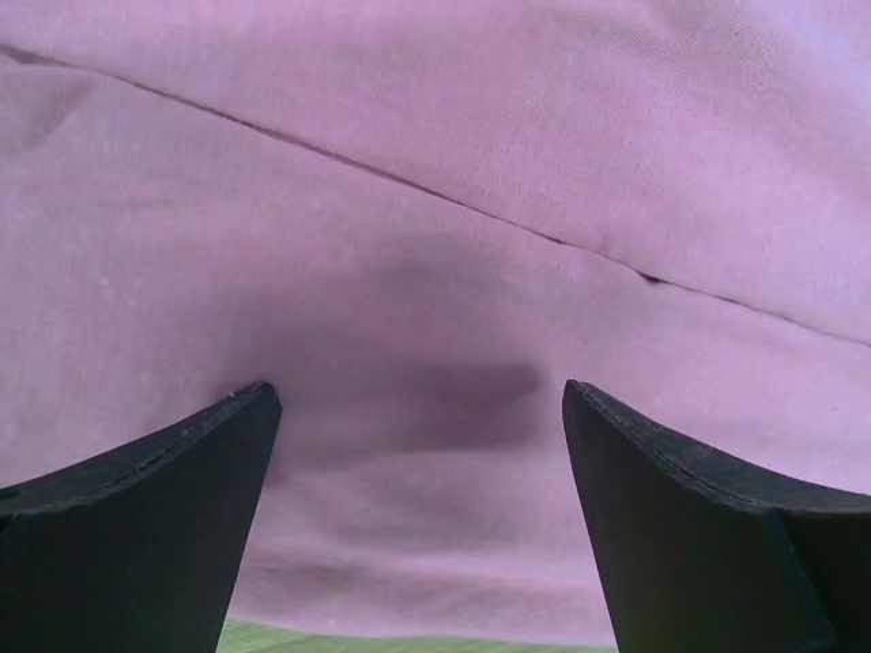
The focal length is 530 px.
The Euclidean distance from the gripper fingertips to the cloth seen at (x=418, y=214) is 4.9 cm.
